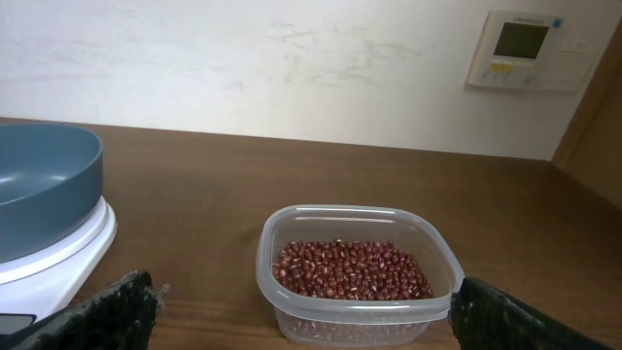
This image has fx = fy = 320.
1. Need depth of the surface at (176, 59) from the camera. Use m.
~0.55 meters
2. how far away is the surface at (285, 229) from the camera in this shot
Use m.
~0.29 meters
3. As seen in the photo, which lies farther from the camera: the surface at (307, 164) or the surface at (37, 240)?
the surface at (307, 164)
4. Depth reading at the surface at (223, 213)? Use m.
~0.40 meters
